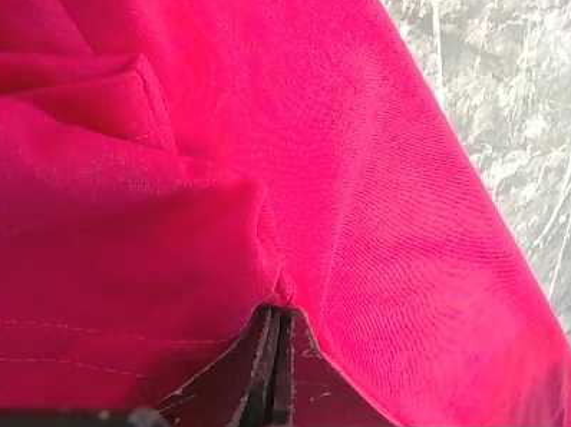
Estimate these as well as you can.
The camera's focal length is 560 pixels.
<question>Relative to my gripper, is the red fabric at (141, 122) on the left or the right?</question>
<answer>Left.</answer>
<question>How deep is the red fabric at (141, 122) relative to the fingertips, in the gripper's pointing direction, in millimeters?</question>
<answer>Around 21 mm.</answer>
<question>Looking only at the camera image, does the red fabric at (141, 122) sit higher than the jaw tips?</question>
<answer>Yes.</answer>
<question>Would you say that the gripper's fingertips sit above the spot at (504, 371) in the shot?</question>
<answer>Yes.</answer>
